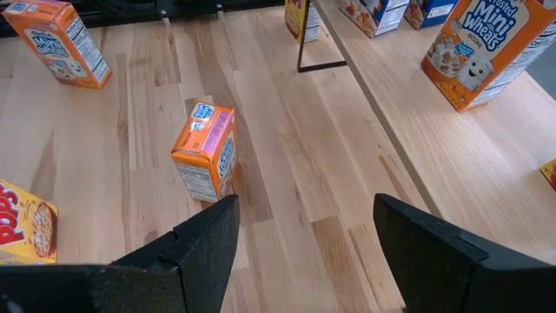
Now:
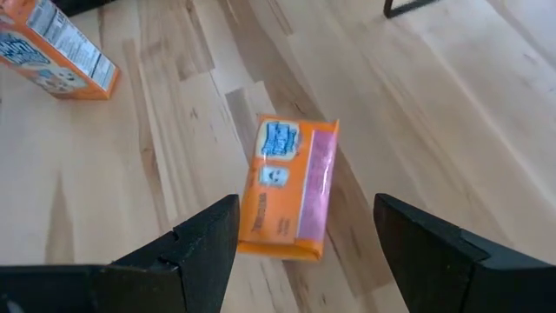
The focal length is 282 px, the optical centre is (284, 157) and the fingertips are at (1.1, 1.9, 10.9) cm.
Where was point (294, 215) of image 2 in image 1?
[201, 142]
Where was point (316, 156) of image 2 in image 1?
[219, 121]
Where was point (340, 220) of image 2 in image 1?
[240, 182]
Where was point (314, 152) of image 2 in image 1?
[218, 119]
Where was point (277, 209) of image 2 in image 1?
[195, 139]
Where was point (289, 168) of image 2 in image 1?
[205, 124]
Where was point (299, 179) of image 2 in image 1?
[208, 129]
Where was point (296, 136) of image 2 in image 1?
[212, 111]
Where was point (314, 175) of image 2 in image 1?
[215, 128]
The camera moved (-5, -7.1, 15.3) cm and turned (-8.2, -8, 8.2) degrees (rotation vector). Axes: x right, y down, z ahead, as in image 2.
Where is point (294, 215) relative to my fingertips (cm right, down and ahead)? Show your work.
Same point in image 1: (201, 142)
Lens distortion: small
Corrected for the turn = (201, 142) rotated by (8.2, 8, -8.2) degrees = (237, 111)
Parallax in y = 111 - 215 = -104 px
Pixels from centre = 111 - 157 = -46 px
Depth = (focal length * move down - pixels from centre * move ahead) / parallax = (282 * (-7.1) - (-46) * 15.3) / (-104) = (-2002.2 - (-703.8)) / (-104) = -1298.4 / (-104) = 12.5 cm
Right of the camera = (x - centre x) * depth / focal length = (294 - 284) * 12.5 / 282 = 0.4 cm
Down from the camera = (y - centre y) * depth / focal length = (215 - 157) * 12.5 / 282 = 2.6 cm
From the fingertips = (right, down, depth) - fingertips = (0.4, 2.6, 12.5) - (1.1, 1.9, 10.9) = (-0.7, 0.7, 1.6) cm
If I closed now, would that point be between the fingertips? maybe
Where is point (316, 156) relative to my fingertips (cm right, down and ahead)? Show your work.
Same point in image 1: (219, 121)
Lens distortion: small
Corrected for the turn = (219, 121) rotated by (8.2, 8, -8.2) degrees = (251, 87)
Parallax in y = 87 - 156 = -69 px
Pixels from centre = 87 - 157 = -70 px
Depth = (focal length * move down - pixels from centre * move ahead) / parallax = (282 * (-7.1) - (-70) * 15.3) / (-69) = (-2002.2 - (-1071)) / (-69) = -931.2 / (-69) = 13.5 cm
Right of the camera = (x - centre x) * depth / focal length = (316 - 284) * 13.5 / 282 = 1.5 cm
Down from the camera = (y - centre y) * depth / focal length = (156 - 157) * 13.5 / 282 = 0.0 cm
From the fingertips = (right, down, depth) - fingertips = (1.5, 0.0, 13.5) - (1.1, 1.9, 10.9) = (0.4, -1.9, 2.6) cm
If I closed now, would that point be between the fingertips? no
